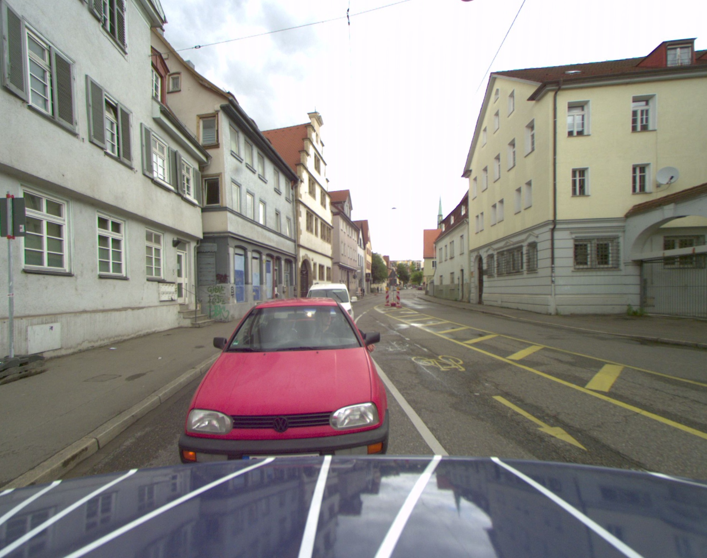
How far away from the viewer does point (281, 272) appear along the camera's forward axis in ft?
68.1

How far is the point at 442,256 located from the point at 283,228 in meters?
23.9

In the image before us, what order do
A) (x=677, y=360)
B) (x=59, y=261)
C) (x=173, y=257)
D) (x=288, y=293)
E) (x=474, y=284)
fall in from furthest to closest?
(x=474, y=284) > (x=288, y=293) > (x=173, y=257) > (x=677, y=360) > (x=59, y=261)

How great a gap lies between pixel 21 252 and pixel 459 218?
34.0m

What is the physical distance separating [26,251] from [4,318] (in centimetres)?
141

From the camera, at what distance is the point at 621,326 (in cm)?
1282

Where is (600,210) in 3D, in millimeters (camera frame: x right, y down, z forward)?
(11344, -3142, 16219)

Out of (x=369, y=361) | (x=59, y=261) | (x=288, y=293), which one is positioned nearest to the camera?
(x=369, y=361)

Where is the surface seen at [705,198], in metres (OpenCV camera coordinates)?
(12.46, -2.81, 12.81)

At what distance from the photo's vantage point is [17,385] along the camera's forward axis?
15.3 feet

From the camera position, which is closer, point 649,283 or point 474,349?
point 474,349

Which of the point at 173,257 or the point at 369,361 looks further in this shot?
the point at 173,257

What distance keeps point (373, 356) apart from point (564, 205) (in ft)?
54.4

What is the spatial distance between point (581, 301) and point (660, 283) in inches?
138

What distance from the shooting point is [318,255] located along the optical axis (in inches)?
1150

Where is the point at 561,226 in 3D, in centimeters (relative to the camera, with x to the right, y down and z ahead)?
(973, -245, 1638)

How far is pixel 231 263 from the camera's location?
1405 centimetres

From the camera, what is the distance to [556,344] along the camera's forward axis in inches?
376

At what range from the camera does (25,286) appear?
5689 millimetres

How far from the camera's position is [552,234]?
16481 mm

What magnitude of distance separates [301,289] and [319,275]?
13.9 ft

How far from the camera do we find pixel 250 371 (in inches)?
118
